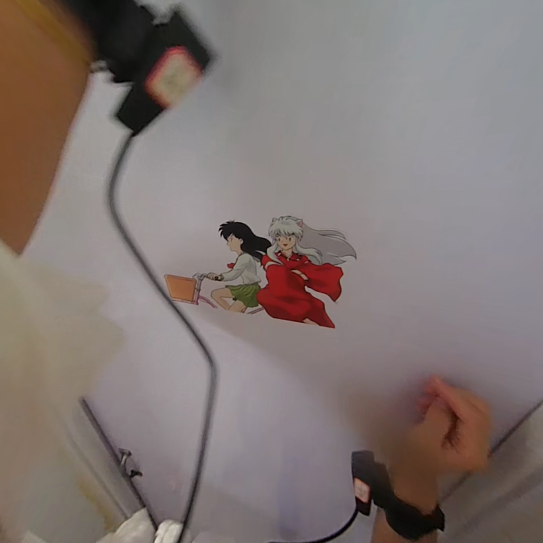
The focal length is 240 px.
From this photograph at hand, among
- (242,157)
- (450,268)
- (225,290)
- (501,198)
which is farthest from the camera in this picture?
(450,268)

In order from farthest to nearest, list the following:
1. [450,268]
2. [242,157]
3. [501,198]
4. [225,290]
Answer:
1. [450,268]
2. [501,198]
3. [225,290]
4. [242,157]

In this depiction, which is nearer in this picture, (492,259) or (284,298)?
(284,298)

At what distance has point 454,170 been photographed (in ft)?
1.196

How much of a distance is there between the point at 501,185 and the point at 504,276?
0.120m

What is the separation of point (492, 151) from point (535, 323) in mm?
223

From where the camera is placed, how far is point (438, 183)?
1.266 ft

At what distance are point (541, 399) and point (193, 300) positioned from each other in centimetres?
40.1

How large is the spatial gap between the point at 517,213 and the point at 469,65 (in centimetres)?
19.4

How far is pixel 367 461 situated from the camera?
0.334 meters

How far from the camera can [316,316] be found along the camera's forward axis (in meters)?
0.262

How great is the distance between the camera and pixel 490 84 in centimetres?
29.9

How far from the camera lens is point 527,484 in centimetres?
27.9

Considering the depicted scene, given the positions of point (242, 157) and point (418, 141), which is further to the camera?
point (418, 141)

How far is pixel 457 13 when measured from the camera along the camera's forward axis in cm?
28.1

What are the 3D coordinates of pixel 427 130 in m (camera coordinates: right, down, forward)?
(0.237, -0.213, 0.369)

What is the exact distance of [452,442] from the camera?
0.243 m

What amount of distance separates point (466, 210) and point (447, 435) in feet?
0.985

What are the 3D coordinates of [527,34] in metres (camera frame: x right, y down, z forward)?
(0.273, -0.252, 0.259)

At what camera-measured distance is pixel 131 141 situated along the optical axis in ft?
0.522

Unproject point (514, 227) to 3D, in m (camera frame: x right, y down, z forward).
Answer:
(0.306, -0.056, 0.306)

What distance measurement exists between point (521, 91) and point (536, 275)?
0.213 m

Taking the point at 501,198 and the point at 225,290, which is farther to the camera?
the point at 501,198
